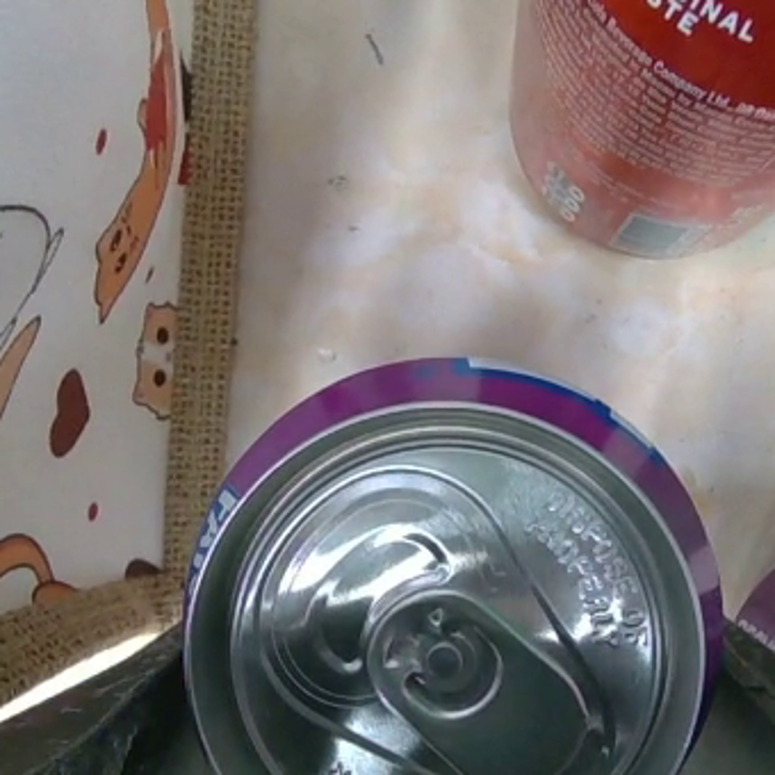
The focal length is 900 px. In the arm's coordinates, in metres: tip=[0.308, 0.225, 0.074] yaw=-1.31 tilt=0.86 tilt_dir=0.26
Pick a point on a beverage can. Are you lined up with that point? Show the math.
Beverage can: pixel (454, 612)
Spot straight below the gripper: (469, 616)
Offset right in the picture ~ -0.001 m
Offset up in the picture ~ 0.008 m
Picture right, in the arm's axes = (cos(yaw), sin(yaw)) = (cos(-1.31), sin(-1.31)) = (0.258, -0.966)
Picture up, in the arm's axes = (-sin(yaw), cos(yaw)) = (0.966, 0.258)
Move = offset right * picture right + offset up * picture up = -0.001 * (0.258, -0.966) + 0.008 * (0.966, 0.258) = (0.007, 0.003) m
Target = tip + move = (0.308, 0.225) + (0.007, 0.003) = (0.315, 0.228) m
Distance to move = sqrt(0.007**2 + 0.003**2) = 0.008 m
Lined up (within 0.02 m)? 0.008 < 0.02, so yes
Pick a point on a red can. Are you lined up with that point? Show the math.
Red can: pixel (698, 78)
Spot straight below the gripper: (469, 616)
Offset right in the picture ~ 0.026 m
Offset up in the picture ~ 0.070 m
Picture right, in the arm's axes = (cos(yaw), sin(yaw)) = (cos(-1.31), sin(-1.31)) = (0.258, -0.966)
Picture up, in the arm's axes = (-sin(yaw), cos(yaw)) = (0.966, 0.258)
Move = offset right * picture right + offset up * picture up = 0.026 * (0.258, -0.966) + 0.070 * (0.966, 0.258) = (0.074, -0.007) m
Target = tip + move = (0.308, 0.225) + (0.074, -0.007) = (0.382, 0.218) m
Distance to move = sqrt(0.074**2 + (-0.007)**2) = 0.074 m
Lined up (within 0.02 m)? 0.074 >= 0.02, so no
